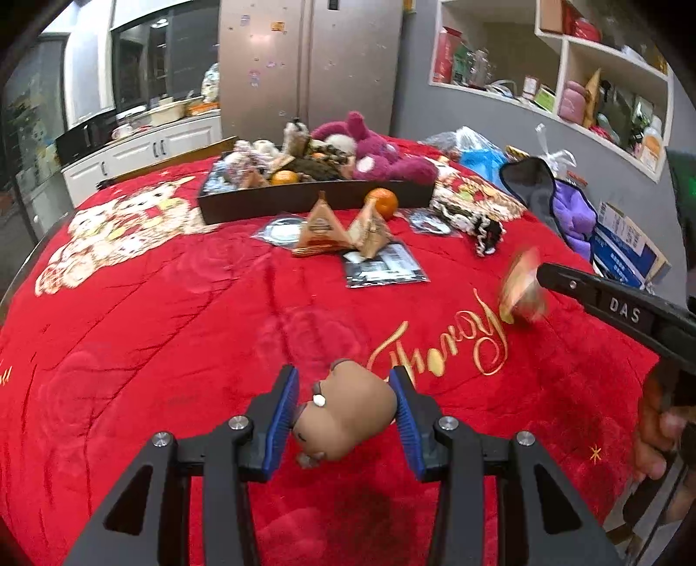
Please tell me the depth of the orange at column 383, row 203 as seen from the camera.
Answer: The distance between the lens and the orange at column 383, row 203 is 0.296 m.
Camera distance of the pink plush at column 374, row 153?
Answer: The scene depth at the pink plush at column 374, row 153 is 0.339 m.
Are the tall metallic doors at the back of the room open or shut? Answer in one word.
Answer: Shut
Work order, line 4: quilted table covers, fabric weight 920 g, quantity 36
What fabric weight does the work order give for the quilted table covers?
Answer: The work order gives a fabric weight of 920 g.
Can you tell how far the small brown capybara toy at column 348, row 414 is from the camera?
Answer: From the lens, the small brown capybara toy at column 348, row 414 is about 0.087 m away.
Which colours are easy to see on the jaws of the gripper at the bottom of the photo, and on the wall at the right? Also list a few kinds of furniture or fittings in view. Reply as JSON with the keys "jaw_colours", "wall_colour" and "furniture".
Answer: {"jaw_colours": ["black", "blue"], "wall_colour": "grey", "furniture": ["white cabinets", "wall shelves"]}
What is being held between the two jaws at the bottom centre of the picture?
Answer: A small brown animal toy
